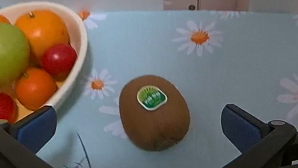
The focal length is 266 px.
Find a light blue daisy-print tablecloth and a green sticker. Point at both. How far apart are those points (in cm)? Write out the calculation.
Light blue daisy-print tablecloth: pixel (249, 50), depth ≈ 26.0 cm
Green sticker: pixel (152, 98), depth ≈ 18.6 cm
Difference across the image ≈ 11.0 cm
Depth difference = 26.0 - 18.6 = 7.4 cm
Distance = √(difference across the image² + depth difference²) = √(11.0² + 7.4²) = 13.3 cm
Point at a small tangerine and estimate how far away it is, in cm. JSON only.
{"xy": [36, 88], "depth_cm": 21.2}
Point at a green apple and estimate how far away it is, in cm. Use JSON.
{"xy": [0, 52], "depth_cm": 19.5}
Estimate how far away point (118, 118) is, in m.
0.221
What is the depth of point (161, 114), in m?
0.178
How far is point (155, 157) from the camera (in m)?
0.191
